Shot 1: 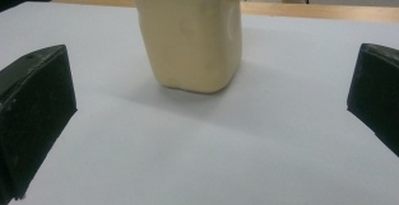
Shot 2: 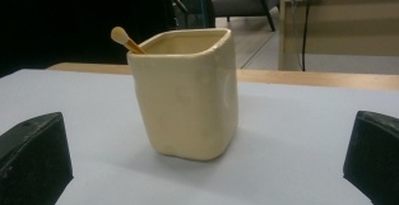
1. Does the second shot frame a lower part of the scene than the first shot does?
No.
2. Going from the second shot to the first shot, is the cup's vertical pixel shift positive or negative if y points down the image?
Negative.
